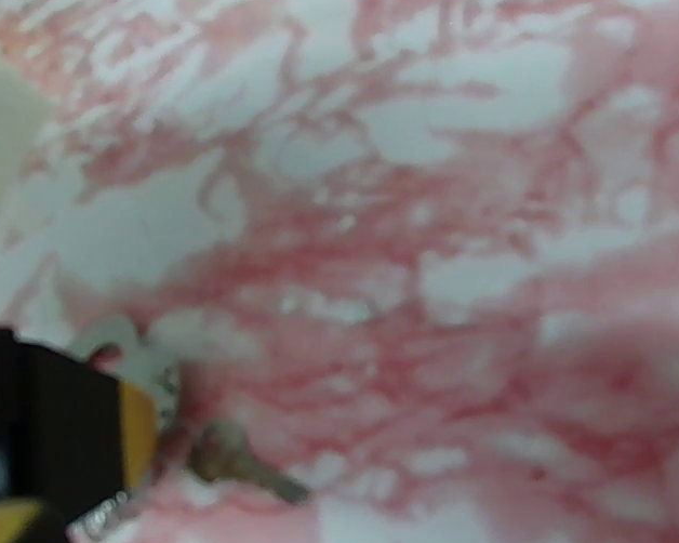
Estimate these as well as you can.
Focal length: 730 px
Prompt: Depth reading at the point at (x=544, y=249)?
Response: Approx. 222 millimeters

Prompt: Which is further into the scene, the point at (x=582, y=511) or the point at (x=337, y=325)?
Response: The point at (x=337, y=325)

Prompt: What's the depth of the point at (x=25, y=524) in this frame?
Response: Approx. 84 millimeters

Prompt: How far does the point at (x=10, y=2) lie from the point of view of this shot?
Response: Approx. 619 millimeters

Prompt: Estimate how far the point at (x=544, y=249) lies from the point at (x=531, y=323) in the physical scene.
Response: Approx. 25 millimeters

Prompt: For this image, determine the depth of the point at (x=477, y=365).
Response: Approx. 217 millimeters

